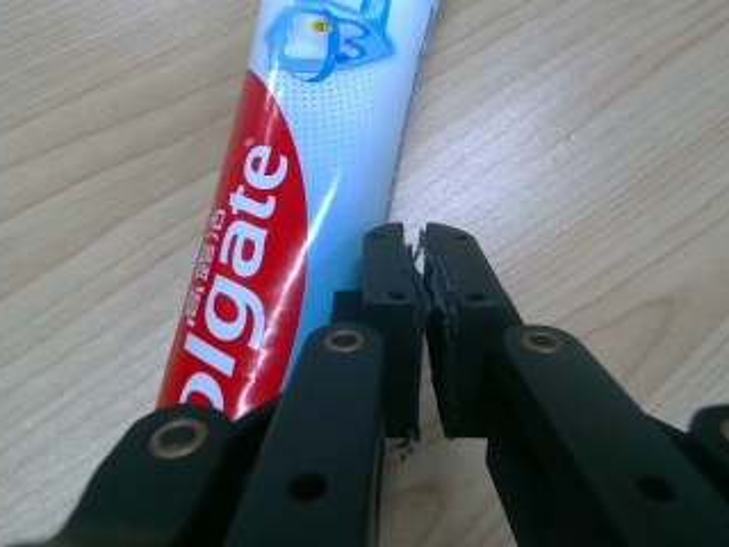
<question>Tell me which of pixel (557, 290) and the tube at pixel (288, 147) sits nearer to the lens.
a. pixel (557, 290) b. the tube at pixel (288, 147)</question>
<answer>b.</answer>
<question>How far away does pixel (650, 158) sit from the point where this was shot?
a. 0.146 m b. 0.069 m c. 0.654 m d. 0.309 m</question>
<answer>a.</answer>
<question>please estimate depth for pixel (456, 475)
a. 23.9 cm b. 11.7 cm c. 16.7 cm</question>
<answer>b.</answer>
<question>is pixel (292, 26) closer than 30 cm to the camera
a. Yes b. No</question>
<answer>a.</answer>
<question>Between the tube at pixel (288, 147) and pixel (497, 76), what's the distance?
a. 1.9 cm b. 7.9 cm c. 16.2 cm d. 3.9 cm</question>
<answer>b.</answer>
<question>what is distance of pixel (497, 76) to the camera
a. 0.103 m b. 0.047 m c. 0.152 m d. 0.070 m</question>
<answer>c.</answer>
